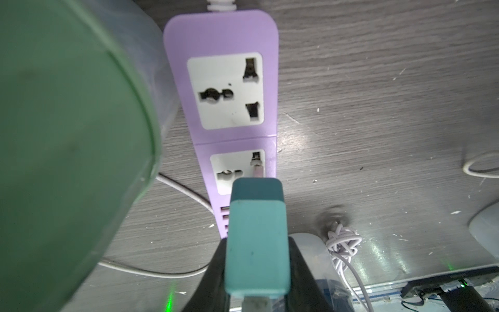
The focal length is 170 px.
Measured in 3D, the distance from the teal plug seen at <257, 258> to the purple power strip seen at <238, 31> is 85 mm.
The true width of the teal plug is 24 mm.
The z-distance from the camera to the purple power strip is 72 mm.
In this image, the depth of the teal plug is roughly 67 mm.
